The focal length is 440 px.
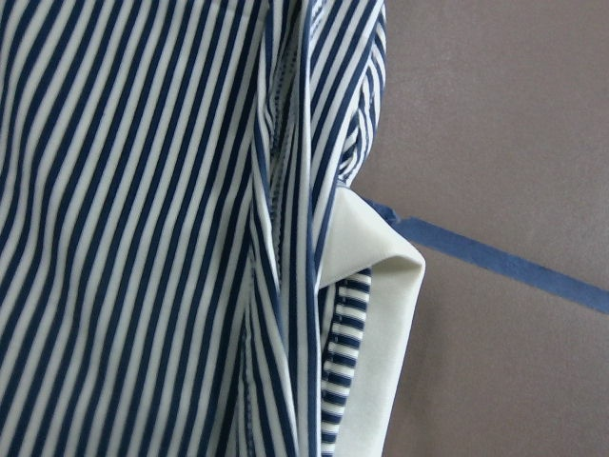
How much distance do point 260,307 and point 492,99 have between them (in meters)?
0.144

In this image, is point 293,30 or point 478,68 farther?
point 478,68

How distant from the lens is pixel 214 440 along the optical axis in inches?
6.01

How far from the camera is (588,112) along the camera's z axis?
0.214m

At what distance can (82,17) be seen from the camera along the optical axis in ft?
0.522

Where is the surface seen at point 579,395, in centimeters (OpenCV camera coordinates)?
(12.0, 7.4, 19.2)

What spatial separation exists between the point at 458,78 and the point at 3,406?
0.713ft

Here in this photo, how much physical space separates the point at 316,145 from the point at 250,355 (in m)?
0.080

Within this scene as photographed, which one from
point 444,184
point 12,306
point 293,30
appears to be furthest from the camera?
point 444,184

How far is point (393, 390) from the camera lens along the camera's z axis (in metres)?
0.168

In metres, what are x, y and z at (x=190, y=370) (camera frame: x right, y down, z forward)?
(-0.041, 0.051, 0.156)

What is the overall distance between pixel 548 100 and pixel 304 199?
13.9cm

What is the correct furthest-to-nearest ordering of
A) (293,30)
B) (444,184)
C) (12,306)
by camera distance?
1. (444,184)
2. (293,30)
3. (12,306)

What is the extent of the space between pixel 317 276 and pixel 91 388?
0.086m

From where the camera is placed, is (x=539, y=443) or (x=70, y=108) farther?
(x=539, y=443)

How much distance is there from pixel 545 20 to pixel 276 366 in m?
0.208

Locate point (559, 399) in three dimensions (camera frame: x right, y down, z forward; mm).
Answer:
(110, 75, 190)

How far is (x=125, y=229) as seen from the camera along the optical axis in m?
0.156

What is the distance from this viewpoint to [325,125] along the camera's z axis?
16.8 cm

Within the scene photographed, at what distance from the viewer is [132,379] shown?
0.152 meters

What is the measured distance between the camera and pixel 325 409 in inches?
6.23

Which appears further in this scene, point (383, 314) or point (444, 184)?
point (444, 184)

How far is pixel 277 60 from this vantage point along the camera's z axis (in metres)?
0.169
